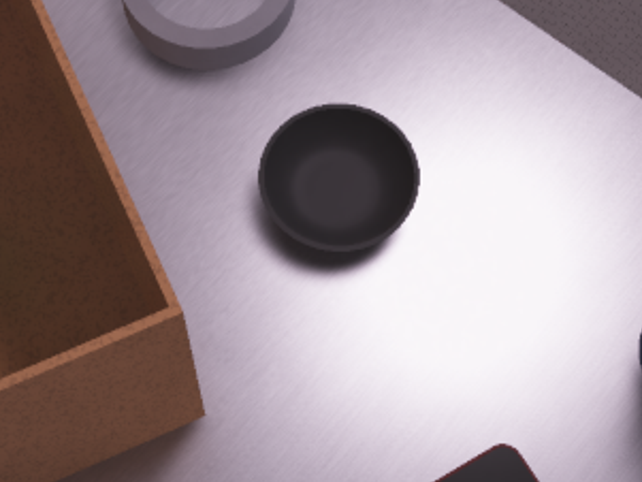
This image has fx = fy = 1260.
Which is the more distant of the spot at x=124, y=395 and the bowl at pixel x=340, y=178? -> the bowl at pixel x=340, y=178
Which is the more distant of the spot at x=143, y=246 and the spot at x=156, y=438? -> the spot at x=156, y=438
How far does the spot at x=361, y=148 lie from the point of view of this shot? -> about 0.691 metres
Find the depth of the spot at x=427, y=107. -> about 0.708 metres
